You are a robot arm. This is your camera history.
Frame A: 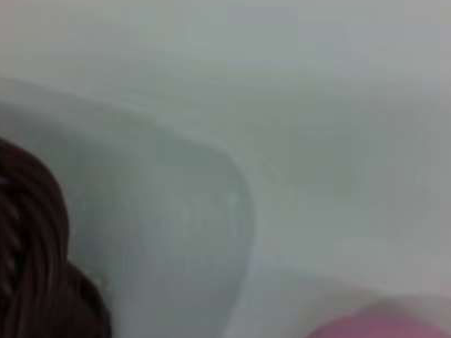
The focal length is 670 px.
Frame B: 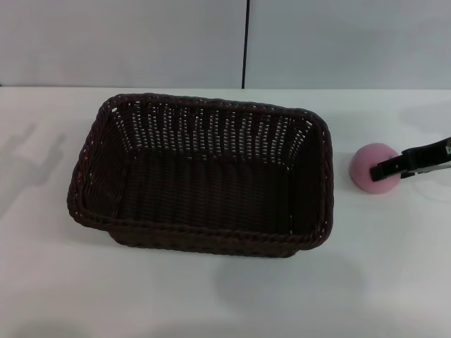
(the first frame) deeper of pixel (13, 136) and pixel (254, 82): pixel (13, 136)
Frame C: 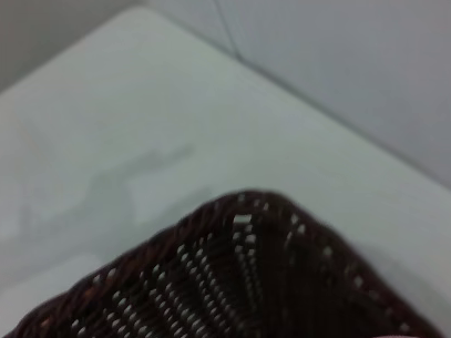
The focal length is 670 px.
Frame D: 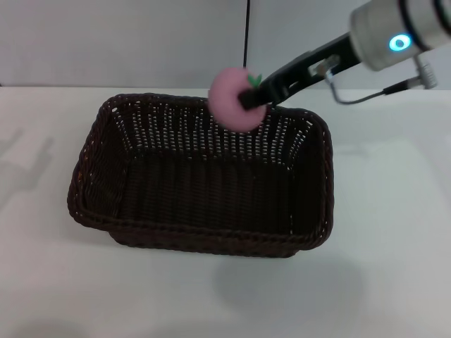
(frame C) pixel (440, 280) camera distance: 43.0 cm
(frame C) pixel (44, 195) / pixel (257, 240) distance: 29.2 cm
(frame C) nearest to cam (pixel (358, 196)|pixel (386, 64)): pixel (386, 64)
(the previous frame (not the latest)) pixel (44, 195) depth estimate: 63.2 cm
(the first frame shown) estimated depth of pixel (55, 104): 29.4 cm
